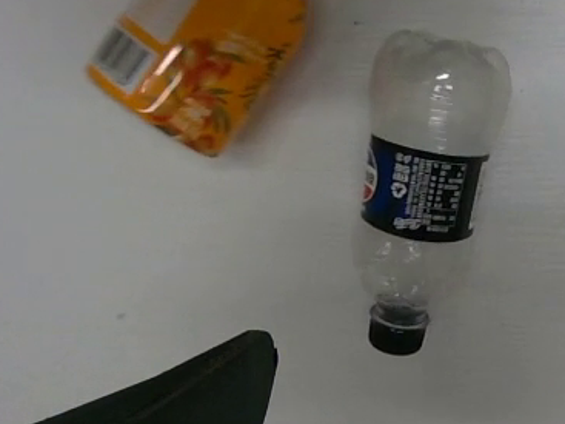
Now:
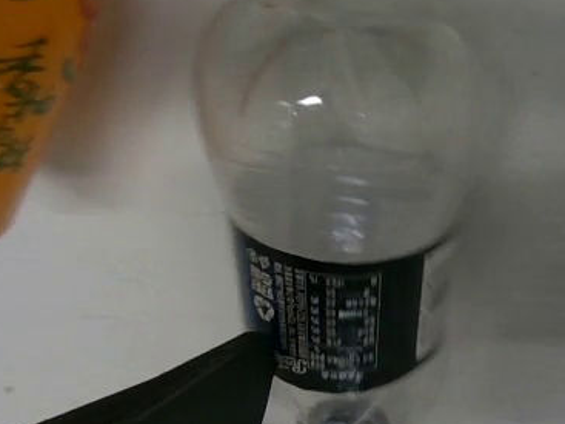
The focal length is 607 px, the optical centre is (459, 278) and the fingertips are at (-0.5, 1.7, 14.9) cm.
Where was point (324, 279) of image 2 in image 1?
[441, 165]
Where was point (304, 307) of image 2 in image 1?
[426, 183]
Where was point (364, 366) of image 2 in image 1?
[449, 223]
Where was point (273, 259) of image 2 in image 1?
[414, 156]
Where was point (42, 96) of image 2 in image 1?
[275, 74]
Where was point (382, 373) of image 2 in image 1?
[455, 232]
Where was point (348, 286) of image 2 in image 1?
[452, 169]
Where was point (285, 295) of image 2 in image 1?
[416, 177]
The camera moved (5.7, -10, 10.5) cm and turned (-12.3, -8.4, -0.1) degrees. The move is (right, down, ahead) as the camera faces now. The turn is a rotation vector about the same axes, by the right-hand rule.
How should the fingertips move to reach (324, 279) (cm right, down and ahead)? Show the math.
In image 1: (441, 165)
Lens distortion: small
Corrected for the turn = (441, 165) rotated by (12.3, 8.4, 0.1) degrees = (533, 21)
Disparity in y = 21 - 279 = -258 px
Pixels from centre = 21 - 278 = -257 px
Depth = (focal length × move down - pixels from centre × move ahead) / disparity = (607 × (-10) - (-257) × 10.5) / (-258) = (-6070 - (-2698.5)) / (-258) = -3371.5 / (-258) = 13.1 cm
Right of the camera = (x - centre x) × depth / focal length = (324 - 459) × 13.1 / 607 = -2.9 cm
Down from the camera = (y - centre y) × depth / focal length = (279 - 278) × 13.1 / 607 = 0.0 cm
From the fingertips = (right, down, depth) - fingertips = (-2.9, 0.0, 13.1) - (-0.5, 1.7, 14.9) = (-2.4, -1.7, -1.8) cm
Between the fingers? no
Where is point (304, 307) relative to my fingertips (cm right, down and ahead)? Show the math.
In image 1: (426, 183)
Lens distortion: small
Corrected for the turn = (426, 183) rotated by (12.3, 8.4, 0.1) degrees = (517, 42)
Disparity in y = 42 - 307 = -265 px
Pixels from centre = 42 - 278 = -236 px
Depth = (focal length × move down - pixels from centre × move ahead) / disparity = (607 × (-10) - (-236) × 10.5) / (-265) = (-6070 - (-2478)) / (-265) = -3592 / (-265) = 13.6 cm
Right of the camera = (x - centre x) × depth / focal length = (304 - 459) × 13.6 / 607 = -3.5 cm
Down from the camera = (y - centre y) × depth / focal length = (307 - 278) × 13.6 / 607 = 0.6 cm
From the fingertips = (right, down, depth) - fingertips = (-3.5, 0.6, 13.6) - (-0.5, 1.7, 14.9) = (-3.0, -1.1, -1.3) cm
Between the fingers? maybe
